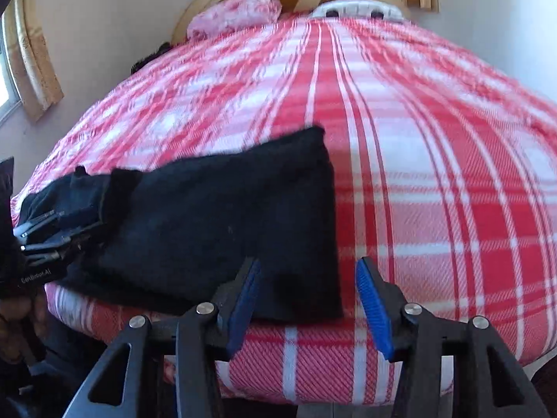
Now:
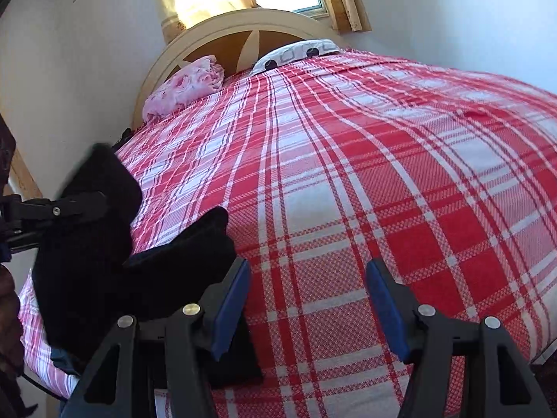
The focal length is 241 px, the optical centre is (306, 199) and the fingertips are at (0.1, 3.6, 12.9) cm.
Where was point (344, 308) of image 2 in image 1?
[430, 258]
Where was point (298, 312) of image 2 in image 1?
[388, 253]
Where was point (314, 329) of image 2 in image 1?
[402, 273]
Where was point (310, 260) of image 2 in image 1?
[405, 204]
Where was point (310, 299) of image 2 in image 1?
[402, 241]
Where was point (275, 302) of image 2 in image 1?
[366, 237]
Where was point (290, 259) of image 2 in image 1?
[385, 198]
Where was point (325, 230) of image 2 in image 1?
[420, 179]
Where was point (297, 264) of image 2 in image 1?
[392, 204]
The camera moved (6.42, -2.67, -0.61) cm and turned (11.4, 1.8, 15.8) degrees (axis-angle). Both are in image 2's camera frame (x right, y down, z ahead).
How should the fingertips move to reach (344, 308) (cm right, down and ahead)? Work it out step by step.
Match in image 1: (430, 258)
Lens distortion: too large to triangulate
Depth ≈ 13.8 cm
Right of the camera ≈ 2.4 cm
Down from the camera ≈ 6.8 cm
From the fingertips = (right, down, depth) - fingertips = (2.4, 6.8, 13.8) - (0.1, 3.6, 12.9) = (2.3, 3.2, 0.9) cm
Would the fingertips close on that exact spot? no
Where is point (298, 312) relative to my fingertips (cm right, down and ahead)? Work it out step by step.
Match in image 1: (388, 253)
Lens distortion: small
Corrected for the turn = (388, 253) rotated by (-11.4, -1.8, -15.8) degrees = (403, 280)
Shift in x = 403 - 298 = 105 px
Pixels from centre = 403 - 306 = 97 px
Depth = (focal length · move right - pixels from centre · move ahead) / shift = (241 · 6.42 - 97 · (-0.61)) / 105 = (1547.22 - (-59.17)) / 105 = 1606.39 / 105 = 15.3 cm
Right of the camera ≈ -0.5 cm
Down from the camera ≈ 7.8 cm
From the fingertips = (right, down, depth) - fingertips = (-0.5, 7.8, 15.3) - (0.1, 3.6, 12.9) = (-0.6, 4.2, 2.4) cm
Would the fingertips close on that exact spot? no
